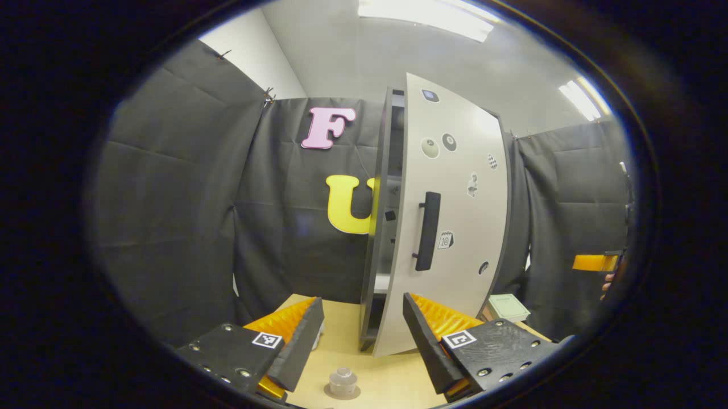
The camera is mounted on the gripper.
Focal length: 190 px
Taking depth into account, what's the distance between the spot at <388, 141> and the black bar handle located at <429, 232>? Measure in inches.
11.4 in.
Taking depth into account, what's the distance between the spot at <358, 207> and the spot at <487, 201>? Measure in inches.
25.1 in.
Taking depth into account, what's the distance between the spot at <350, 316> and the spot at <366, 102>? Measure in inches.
57.9 in.
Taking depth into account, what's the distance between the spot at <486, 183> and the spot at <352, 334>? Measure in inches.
31.9 in.
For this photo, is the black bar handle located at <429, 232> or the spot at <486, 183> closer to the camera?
The black bar handle located at <429, 232>.
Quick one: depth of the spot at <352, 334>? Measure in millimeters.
603 mm.
